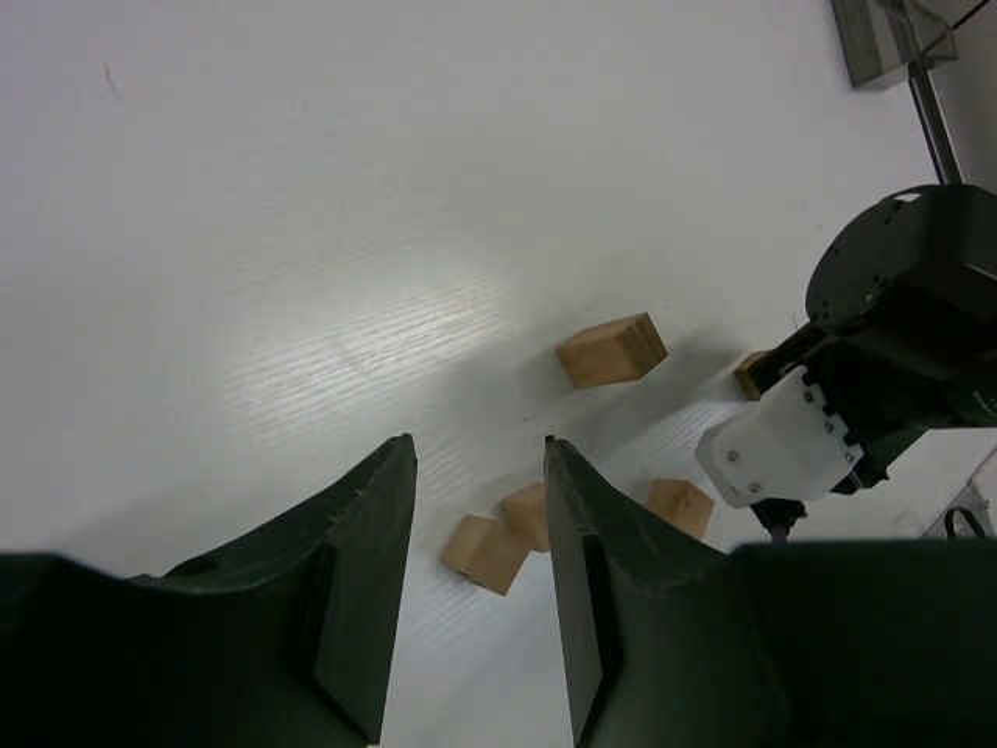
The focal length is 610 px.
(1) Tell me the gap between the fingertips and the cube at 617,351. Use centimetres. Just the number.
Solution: 21
